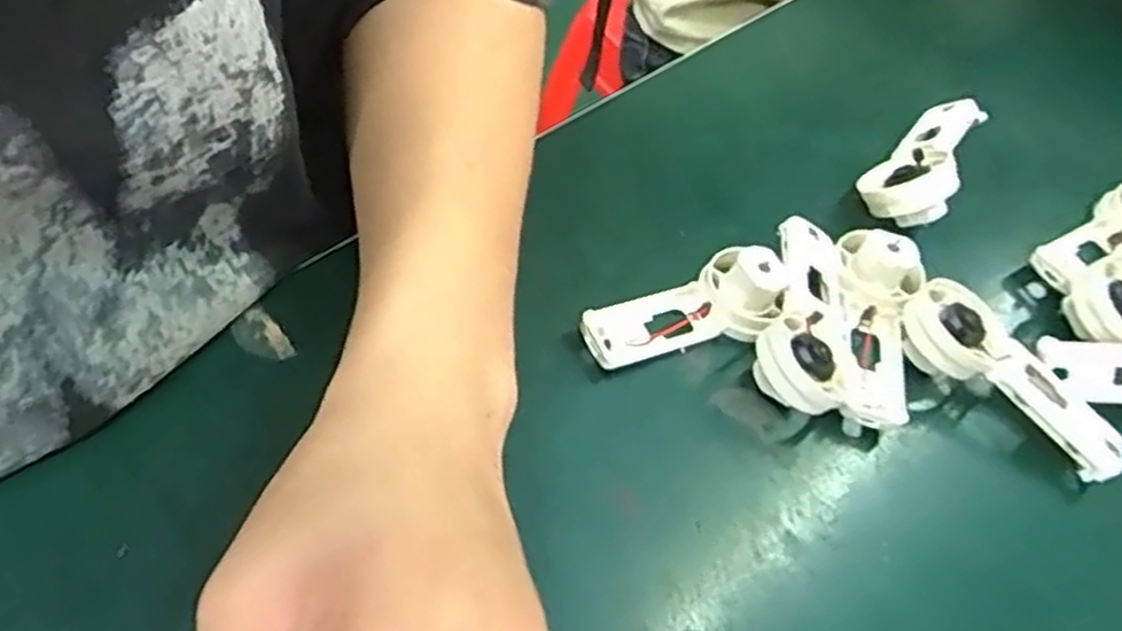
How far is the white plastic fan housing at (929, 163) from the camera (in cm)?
39.6
